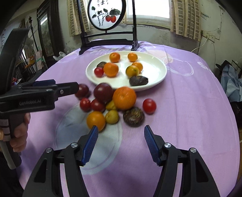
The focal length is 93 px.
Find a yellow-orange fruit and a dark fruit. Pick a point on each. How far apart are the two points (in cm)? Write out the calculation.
Yellow-orange fruit: pixel (95, 120), depth: about 15.4 cm
Dark fruit: pixel (133, 116), depth: about 16.5 cm
Offset in the image plane: about 6.6 cm
Depth offset = 16.5 - 15.4 = 1.1 cm
Straight-line distance = sqrt(offset in the image plane^2 + depth offset^2) = sqrt(6.6^2 + 1.1^2) = 6.7 cm
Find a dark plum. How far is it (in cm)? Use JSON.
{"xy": [82, 90], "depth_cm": 21.1}
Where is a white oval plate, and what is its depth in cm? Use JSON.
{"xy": [154, 65], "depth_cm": 30.3}
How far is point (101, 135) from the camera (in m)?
0.166
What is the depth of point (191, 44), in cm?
66.6
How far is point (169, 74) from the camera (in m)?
0.272
